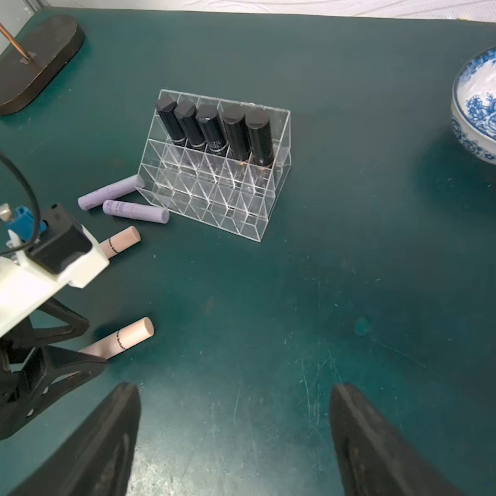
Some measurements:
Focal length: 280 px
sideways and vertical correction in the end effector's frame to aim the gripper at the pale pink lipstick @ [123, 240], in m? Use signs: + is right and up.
(-0.12, -0.05)
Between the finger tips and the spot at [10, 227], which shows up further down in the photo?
the finger tips
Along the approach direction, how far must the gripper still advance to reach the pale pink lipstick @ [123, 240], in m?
0.22
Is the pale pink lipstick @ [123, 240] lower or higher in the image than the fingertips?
higher
